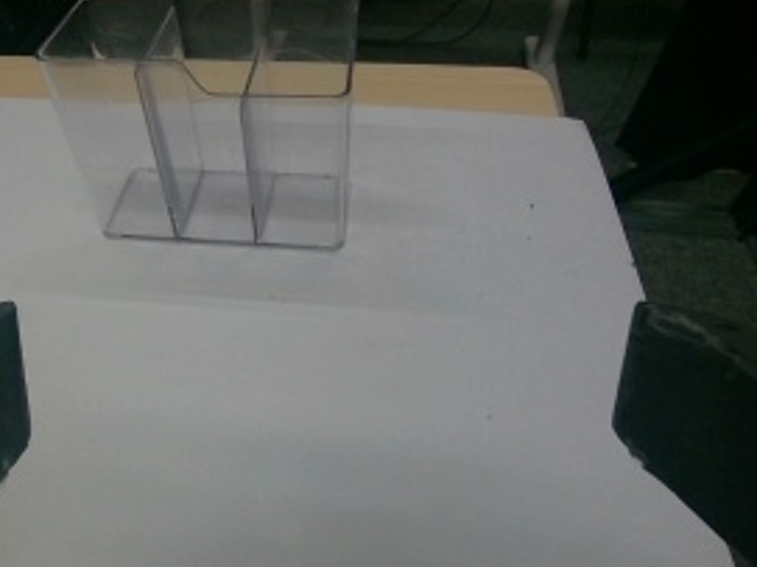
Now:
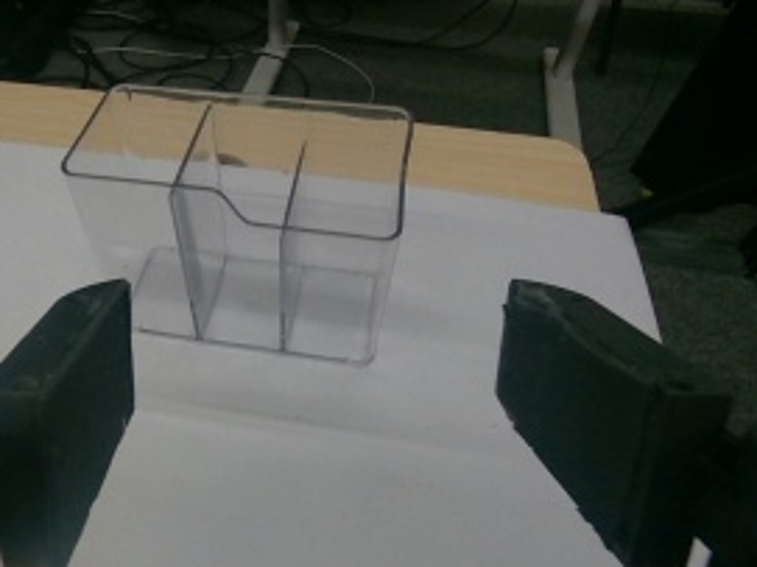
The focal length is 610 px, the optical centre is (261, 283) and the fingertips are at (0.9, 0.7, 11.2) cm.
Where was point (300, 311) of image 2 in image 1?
[272, 211]
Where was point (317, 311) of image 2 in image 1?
[288, 210]
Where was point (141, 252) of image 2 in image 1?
[122, 173]
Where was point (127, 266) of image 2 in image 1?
[110, 187]
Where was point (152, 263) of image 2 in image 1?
[132, 182]
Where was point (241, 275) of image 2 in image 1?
[216, 185]
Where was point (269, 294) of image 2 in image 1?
[242, 198]
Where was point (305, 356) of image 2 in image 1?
[278, 246]
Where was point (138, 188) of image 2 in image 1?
[105, 70]
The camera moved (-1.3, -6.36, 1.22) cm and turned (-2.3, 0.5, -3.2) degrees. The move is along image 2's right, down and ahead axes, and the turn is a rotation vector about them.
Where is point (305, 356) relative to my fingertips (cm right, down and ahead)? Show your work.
Same point in image 1: (278, 246)
Lens distortion: small
Corrected for the turn = (278, 246) rotated by (2.3, -0.5, 3.2) degrees = (275, 222)
Parallax in y = 222 - 356 = -134 px
Pixels from centre = 222 - 283 = -61 px
Depth = (focal length * move down - pixels from centre * move ahead) / parallax = (610 * (-6.36) - (-61) * 1.22) / (-134) = (-3879.6 - (-74.42)) / (-134) = -3805.18 / (-134) = 28.4 cm
Right of the camera = (x - centre x) * depth / focal length = (305 - 261) * 28.4 / 610 = 2.0 cm
Down from the camera = (y - centre y) * depth / focal length = (356 - 283) * 28.4 / 610 = 3.4 cm
From the fingertips = (right, down, depth) - fingertips = (2.0, 3.4, 28.4) - (0.9, 0.7, 11.2) = (1.1, 2.7, 17.2) cm
If I closed now, would that point be between the fingertips? no
